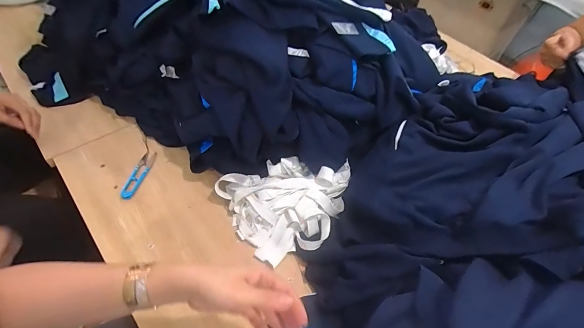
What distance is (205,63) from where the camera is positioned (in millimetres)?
539

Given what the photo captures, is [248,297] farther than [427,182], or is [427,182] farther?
[427,182]

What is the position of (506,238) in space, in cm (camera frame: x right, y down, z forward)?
(29.6, 10.3, 43.2)

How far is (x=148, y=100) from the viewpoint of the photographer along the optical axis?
66.8 centimetres

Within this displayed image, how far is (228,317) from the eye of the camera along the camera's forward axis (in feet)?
1.57

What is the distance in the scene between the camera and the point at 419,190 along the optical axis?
52.3 centimetres

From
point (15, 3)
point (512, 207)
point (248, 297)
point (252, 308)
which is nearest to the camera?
point (248, 297)

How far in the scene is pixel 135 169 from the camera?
24.81 inches

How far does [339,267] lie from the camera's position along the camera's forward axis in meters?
0.50

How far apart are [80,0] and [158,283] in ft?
2.23

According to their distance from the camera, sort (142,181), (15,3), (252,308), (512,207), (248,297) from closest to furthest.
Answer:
(248,297) → (252,308) → (512,207) → (142,181) → (15,3)

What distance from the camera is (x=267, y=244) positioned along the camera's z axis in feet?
1.84

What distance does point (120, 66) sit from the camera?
0.64 metres

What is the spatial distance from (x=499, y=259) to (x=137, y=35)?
28.68 inches

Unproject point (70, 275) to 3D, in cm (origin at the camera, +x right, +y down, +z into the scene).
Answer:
(-23.4, 11.8, 33.1)

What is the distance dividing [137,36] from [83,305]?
0.50 meters

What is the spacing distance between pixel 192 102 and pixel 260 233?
0.926 feet

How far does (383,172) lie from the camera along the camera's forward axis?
56.9 centimetres

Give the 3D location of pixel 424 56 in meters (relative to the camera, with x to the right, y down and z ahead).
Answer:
(0.303, -0.246, 0.714)

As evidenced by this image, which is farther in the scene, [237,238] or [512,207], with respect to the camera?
[237,238]

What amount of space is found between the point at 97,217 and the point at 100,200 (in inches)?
1.33

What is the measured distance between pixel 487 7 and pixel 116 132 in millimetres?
2003

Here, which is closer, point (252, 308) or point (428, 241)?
point (252, 308)
